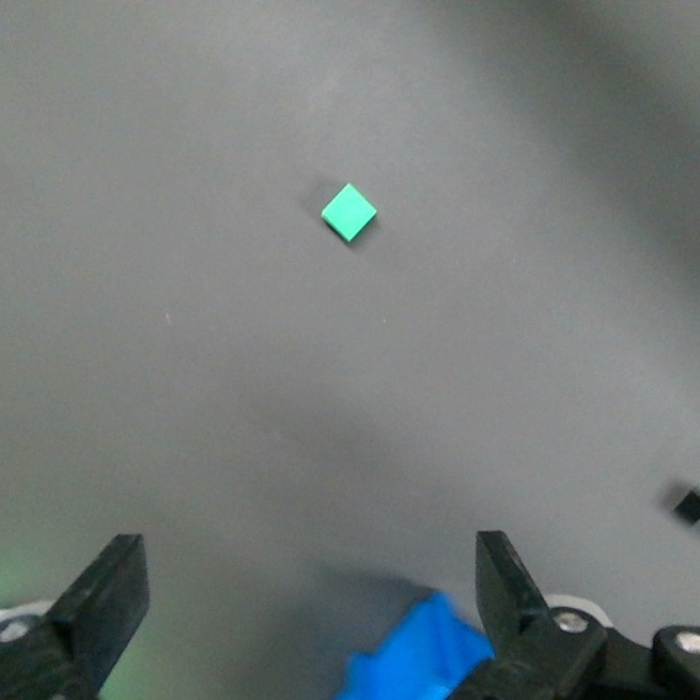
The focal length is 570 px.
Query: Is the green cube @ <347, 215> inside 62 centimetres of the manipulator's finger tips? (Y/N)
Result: Y
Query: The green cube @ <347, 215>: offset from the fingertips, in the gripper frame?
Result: right by 0.9 centimetres; up by 16.0 centimetres; forward by 37.2 centimetres
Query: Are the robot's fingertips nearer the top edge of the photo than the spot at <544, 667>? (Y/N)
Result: Y
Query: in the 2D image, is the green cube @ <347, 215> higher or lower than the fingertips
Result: higher
